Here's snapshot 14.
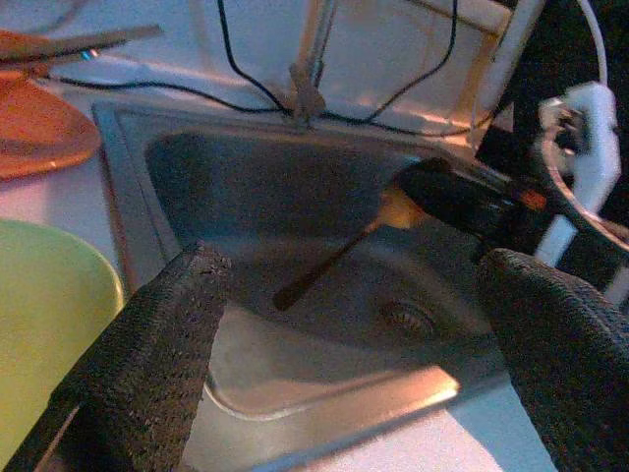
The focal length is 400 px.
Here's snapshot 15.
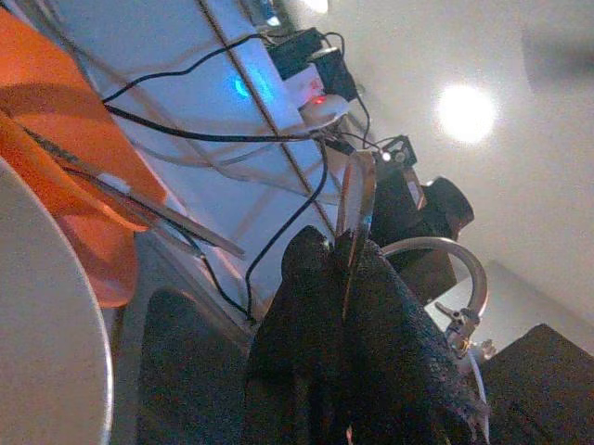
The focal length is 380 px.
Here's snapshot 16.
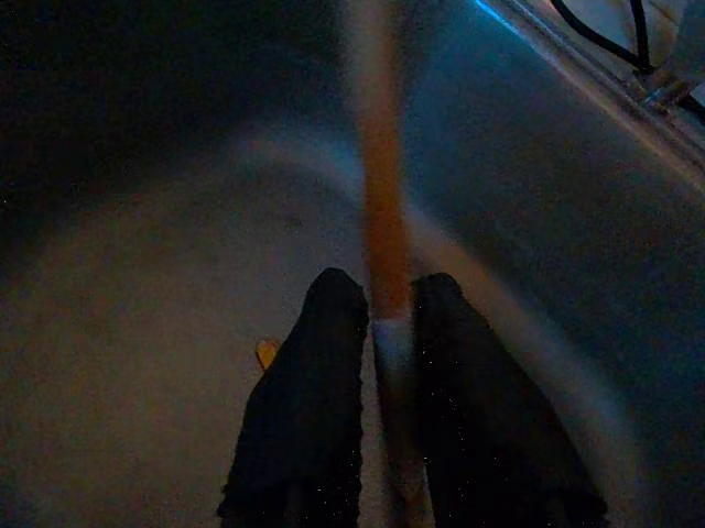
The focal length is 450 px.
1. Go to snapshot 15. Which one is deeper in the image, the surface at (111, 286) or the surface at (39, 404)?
The farther one is the surface at (111, 286).
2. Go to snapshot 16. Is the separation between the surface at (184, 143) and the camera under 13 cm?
no
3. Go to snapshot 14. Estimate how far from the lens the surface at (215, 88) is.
Around 50.6 cm.
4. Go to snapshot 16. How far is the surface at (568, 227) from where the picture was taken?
Its depth is about 30.7 cm.
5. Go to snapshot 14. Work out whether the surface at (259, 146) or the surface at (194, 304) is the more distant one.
The surface at (259, 146) sits farther back.
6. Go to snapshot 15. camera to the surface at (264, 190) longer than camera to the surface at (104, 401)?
yes
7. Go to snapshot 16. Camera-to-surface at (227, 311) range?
It's roughly 27.8 cm from the lens.
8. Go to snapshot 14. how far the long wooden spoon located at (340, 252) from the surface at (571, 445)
Straight line: 51.7 cm.
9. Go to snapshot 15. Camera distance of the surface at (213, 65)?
41.5 cm or so.
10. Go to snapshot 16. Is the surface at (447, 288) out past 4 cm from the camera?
yes
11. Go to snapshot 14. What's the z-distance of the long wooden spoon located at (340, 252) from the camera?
58.3 cm, roughly.
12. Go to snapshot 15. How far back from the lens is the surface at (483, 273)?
44.9 cm from the camera.
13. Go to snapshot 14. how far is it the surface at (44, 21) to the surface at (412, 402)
About 48.1 cm apart.
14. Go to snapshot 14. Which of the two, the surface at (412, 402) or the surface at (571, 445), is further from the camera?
My answer is the surface at (412, 402).
